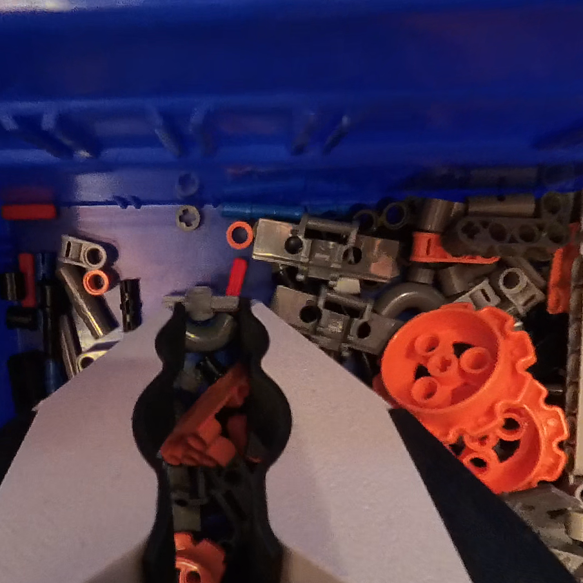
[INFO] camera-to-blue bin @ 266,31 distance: 66 millimeters
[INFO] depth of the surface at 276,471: 78 millimeters
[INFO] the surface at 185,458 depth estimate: 138 millimeters
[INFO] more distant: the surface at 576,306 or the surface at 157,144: the surface at 576,306
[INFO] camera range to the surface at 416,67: 79 millimeters
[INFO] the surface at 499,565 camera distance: 68 millimeters
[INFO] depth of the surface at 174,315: 123 millimeters
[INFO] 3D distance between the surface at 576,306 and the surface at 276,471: 99 millimeters
